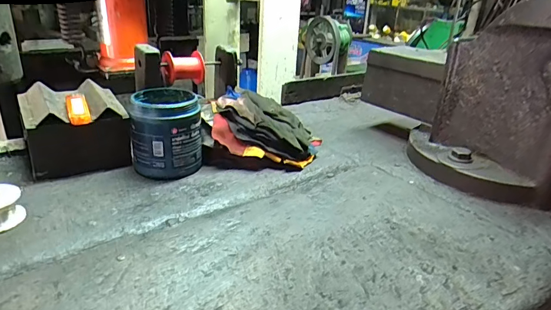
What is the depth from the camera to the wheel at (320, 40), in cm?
112.1
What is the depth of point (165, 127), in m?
0.477
